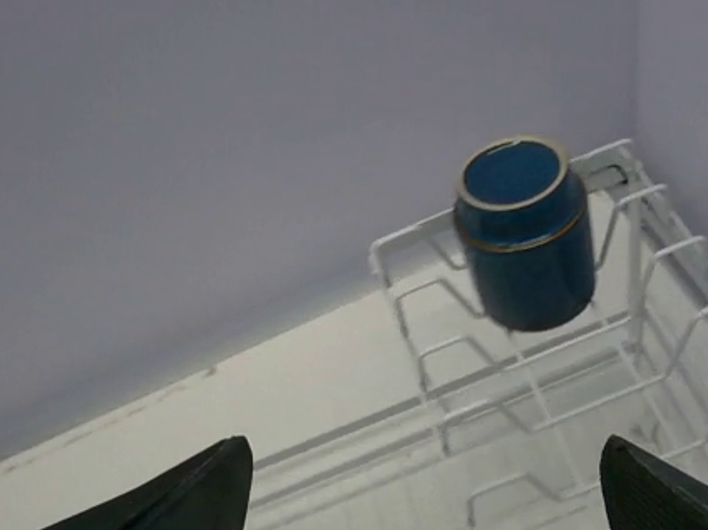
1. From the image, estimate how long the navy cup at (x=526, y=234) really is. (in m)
0.095 metres.
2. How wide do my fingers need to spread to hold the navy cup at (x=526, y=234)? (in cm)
5.8 centimetres.
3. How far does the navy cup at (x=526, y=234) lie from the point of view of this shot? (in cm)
29.0 centimetres.
